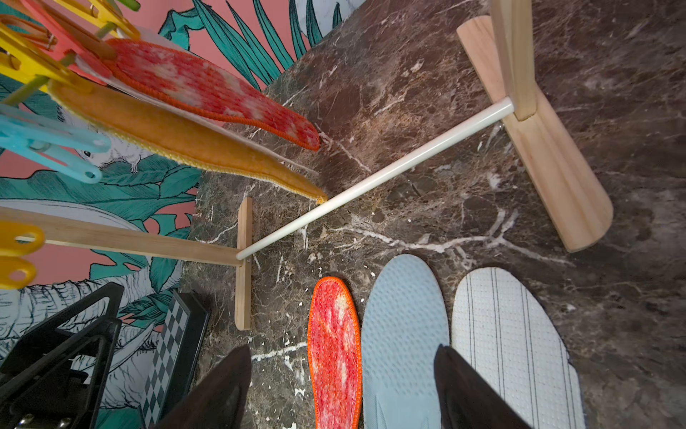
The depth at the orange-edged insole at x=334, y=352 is 26.5 cm.
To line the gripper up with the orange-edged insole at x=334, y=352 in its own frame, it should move 0.7 cm left and 15.1 cm down.
